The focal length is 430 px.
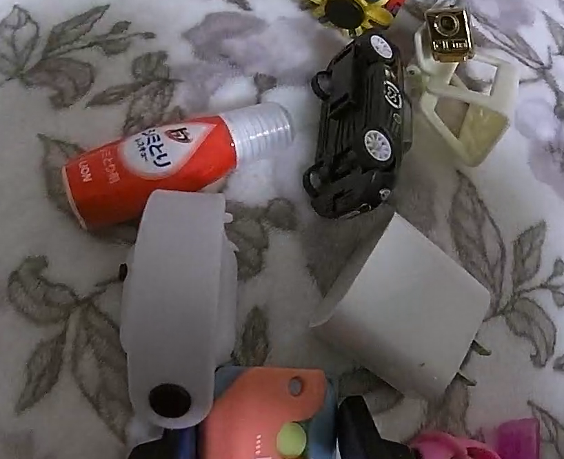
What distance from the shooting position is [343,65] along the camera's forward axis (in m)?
0.145

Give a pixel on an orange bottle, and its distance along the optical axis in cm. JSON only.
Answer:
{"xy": [157, 163], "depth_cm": 11.9}

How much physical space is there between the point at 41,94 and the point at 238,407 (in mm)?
136

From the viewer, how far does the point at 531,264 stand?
15.7cm

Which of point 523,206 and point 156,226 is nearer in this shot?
point 156,226

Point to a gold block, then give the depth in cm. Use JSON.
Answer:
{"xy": [449, 30], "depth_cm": 13.3}

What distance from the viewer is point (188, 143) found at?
12.3 centimetres

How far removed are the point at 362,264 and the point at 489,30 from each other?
17.8 centimetres

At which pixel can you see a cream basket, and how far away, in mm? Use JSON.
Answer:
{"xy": [466, 101], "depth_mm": 137}

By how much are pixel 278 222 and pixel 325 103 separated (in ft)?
0.167

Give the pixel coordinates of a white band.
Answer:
(177, 310)

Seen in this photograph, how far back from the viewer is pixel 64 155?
0.441ft

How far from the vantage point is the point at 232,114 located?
0.131 metres

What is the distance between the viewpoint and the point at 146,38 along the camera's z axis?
0.157m

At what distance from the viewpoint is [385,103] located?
0.127 m

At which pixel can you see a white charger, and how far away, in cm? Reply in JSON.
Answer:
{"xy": [399, 310], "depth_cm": 11.1}

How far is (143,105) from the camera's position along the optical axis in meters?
0.146

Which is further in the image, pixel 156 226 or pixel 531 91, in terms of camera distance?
pixel 531 91

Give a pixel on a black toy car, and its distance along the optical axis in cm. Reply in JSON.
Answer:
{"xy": [360, 128], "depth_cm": 12.8}

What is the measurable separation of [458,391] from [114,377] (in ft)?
0.382

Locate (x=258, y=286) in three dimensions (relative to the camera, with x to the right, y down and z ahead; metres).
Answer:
(-0.007, 0.018, 0.132)

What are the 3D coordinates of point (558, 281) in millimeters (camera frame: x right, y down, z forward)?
(122, 18, 157)

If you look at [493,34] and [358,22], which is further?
[493,34]
